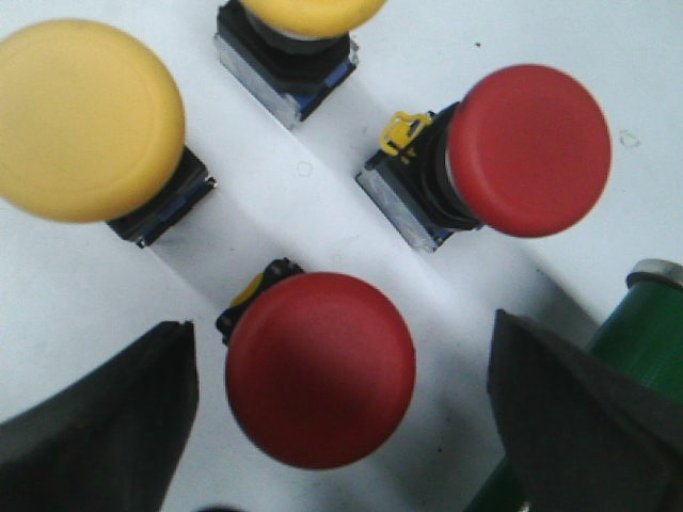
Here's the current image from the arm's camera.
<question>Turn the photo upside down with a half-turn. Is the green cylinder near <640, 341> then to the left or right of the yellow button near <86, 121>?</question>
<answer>left</answer>
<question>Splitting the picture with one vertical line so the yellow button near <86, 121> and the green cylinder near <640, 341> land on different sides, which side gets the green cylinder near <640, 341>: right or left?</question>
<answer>right</answer>
